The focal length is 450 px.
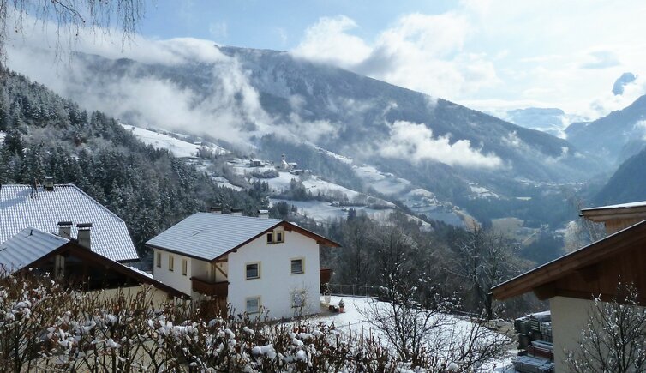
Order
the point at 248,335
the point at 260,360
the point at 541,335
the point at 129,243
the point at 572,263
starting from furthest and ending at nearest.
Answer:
the point at 129,243 > the point at 541,335 > the point at 572,263 > the point at 248,335 > the point at 260,360

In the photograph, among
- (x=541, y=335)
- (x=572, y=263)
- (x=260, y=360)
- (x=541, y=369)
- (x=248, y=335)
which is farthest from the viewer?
(x=541, y=335)

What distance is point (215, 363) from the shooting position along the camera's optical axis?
443 cm

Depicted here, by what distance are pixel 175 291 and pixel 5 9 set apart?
1339 cm

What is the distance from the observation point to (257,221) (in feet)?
96.3

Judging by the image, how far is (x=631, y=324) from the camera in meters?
5.86

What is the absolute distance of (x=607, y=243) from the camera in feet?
21.2

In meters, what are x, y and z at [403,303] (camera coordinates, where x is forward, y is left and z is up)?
(12.74, -2.25, -3.30)

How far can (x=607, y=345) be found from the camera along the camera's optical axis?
5.91 metres

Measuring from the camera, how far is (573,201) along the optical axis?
4053 cm

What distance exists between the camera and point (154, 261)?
33344 millimetres

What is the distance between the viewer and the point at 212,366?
172 inches

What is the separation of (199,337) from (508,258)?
45354mm

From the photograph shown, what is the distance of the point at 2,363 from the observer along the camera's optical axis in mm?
5051

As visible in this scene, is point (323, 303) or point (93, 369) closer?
point (93, 369)

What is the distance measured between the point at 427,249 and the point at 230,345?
179 feet

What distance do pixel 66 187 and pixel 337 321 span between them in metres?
23.8

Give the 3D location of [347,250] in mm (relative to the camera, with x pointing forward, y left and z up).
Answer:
(59062, -3181, -8372)

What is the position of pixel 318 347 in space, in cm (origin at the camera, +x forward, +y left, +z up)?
(453, 5, -161)

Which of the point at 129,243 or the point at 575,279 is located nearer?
the point at 575,279

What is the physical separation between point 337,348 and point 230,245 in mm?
22454

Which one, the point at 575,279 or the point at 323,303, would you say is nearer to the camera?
the point at 575,279

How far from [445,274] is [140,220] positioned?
149 feet
